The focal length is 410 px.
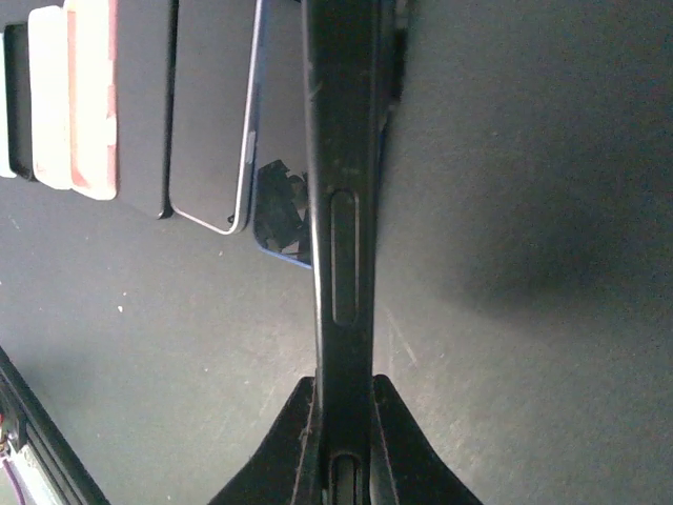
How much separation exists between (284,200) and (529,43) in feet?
0.401

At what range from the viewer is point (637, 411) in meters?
0.129

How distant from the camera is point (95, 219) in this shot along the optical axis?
1.179 ft

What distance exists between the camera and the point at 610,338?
131mm

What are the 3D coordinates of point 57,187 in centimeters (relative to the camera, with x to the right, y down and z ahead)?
(-25.6, -6.2, 37.9)

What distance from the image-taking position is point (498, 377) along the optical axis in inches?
6.11

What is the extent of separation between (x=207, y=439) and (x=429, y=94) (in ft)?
0.865

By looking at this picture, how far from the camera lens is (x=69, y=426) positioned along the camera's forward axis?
1.541ft

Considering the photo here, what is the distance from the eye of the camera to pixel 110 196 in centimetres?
32.1

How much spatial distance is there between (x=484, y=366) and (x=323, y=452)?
10.5 centimetres

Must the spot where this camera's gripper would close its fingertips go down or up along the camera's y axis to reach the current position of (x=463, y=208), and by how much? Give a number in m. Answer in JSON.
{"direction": "up", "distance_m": 0.050}

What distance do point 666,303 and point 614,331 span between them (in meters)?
0.016

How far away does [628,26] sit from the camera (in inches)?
4.68

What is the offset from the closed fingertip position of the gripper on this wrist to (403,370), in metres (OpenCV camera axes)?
(0.029, 0.018, 0.086)

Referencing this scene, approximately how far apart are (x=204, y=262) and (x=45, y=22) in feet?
0.937

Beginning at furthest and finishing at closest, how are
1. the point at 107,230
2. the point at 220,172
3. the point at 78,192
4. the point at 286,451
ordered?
1. the point at 78,192
2. the point at 107,230
3. the point at 220,172
4. the point at 286,451

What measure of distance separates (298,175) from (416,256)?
71mm

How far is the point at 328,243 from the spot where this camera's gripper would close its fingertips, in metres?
0.049

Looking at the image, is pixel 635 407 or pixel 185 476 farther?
pixel 185 476

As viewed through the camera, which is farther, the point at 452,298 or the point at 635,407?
the point at 452,298

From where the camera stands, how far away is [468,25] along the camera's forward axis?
0.146 m

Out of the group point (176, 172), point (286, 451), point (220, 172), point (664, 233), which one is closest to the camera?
point (286, 451)

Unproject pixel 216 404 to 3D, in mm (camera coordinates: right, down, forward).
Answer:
(-78, 101, 276)

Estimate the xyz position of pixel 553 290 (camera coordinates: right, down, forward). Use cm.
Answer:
(7.6, 1.3, 14.0)

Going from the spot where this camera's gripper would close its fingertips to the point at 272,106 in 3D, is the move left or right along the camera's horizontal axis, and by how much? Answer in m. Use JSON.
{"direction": "left", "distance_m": 0.032}

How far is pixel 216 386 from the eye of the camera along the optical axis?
273mm

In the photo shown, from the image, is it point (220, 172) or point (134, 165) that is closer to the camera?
point (220, 172)
